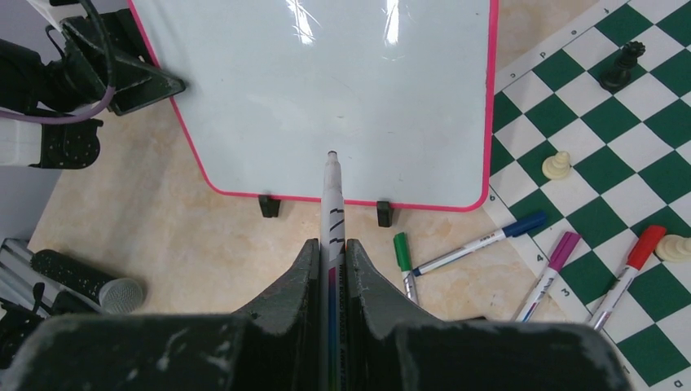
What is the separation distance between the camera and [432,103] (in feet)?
1.01

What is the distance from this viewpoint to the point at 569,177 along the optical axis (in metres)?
0.35

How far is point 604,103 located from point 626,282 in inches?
6.92

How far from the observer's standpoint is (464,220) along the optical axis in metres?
0.38

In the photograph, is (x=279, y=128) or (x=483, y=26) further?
(x=279, y=128)

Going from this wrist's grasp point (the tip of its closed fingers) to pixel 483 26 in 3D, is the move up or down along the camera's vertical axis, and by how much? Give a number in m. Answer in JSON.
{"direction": "up", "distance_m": 0.148}

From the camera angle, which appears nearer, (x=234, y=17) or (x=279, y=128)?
(x=234, y=17)

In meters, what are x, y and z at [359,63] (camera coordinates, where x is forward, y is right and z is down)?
(0.313, 0.012, -0.120)

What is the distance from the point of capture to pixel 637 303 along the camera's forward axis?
0.31 meters

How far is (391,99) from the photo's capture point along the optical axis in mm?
321

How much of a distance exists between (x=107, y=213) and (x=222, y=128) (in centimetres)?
32.0

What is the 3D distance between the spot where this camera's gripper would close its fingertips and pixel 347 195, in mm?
251

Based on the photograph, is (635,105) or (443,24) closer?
(443,24)

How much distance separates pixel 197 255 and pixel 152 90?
0.23m

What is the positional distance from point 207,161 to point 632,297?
0.47 m

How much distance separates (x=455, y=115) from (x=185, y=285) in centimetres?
41.4

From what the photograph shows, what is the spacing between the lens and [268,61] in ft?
1.12

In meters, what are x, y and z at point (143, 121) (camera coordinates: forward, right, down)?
(0.592, -0.342, -0.129)

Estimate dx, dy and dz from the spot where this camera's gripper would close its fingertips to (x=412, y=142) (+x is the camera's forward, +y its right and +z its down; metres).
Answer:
(0.186, 0.068, -0.073)

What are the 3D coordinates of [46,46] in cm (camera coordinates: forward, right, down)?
(61.9, -53.3, -27.0)

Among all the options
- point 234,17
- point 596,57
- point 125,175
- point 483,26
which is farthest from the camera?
point 125,175

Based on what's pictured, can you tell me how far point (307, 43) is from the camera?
0.32 meters

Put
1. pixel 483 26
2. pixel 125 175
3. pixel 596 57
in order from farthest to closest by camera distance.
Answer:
pixel 125 175
pixel 596 57
pixel 483 26

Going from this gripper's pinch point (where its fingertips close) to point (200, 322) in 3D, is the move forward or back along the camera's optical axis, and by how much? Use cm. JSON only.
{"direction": "back", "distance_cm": 11.6}

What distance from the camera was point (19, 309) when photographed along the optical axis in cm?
41.4

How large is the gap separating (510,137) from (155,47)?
15.53 inches

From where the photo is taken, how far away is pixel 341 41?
1.014 ft
